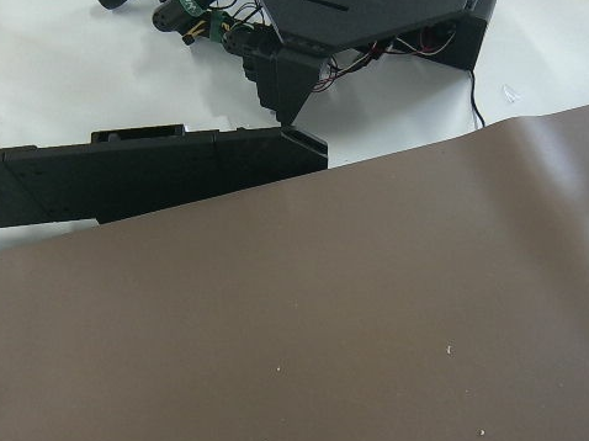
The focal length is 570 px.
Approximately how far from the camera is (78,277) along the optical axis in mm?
521

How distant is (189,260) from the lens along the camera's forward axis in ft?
1.731

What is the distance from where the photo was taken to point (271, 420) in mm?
460

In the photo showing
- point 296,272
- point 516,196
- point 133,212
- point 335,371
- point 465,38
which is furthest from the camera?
point 465,38

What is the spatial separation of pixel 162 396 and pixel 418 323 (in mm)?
227

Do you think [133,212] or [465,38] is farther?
[465,38]

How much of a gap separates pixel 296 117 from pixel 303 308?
311 millimetres

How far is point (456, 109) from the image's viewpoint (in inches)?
29.22

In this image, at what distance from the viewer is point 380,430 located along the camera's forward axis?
455 mm

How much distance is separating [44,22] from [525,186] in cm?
66.2

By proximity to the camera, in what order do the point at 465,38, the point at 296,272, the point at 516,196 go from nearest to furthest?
the point at 296,272, the point at 516,196, the point at 465,38

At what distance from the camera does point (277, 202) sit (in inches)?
21.85

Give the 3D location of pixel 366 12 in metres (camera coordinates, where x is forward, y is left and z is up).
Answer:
(0.637, -0.079, 0.226)

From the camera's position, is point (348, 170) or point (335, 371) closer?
point (335, 371)

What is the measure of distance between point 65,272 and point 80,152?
10.9 centimetres

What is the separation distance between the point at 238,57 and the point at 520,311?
0.490 meters

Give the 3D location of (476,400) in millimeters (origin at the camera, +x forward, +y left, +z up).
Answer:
(465, -151, -150)

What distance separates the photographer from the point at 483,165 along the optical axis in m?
0.573

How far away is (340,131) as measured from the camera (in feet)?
2.379

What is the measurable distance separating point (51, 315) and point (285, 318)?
20.4 centimetres

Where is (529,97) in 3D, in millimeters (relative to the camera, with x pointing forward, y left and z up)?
(754, -310, 162)

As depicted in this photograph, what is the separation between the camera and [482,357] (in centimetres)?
48.2

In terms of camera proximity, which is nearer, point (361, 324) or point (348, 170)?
point (361, 324)
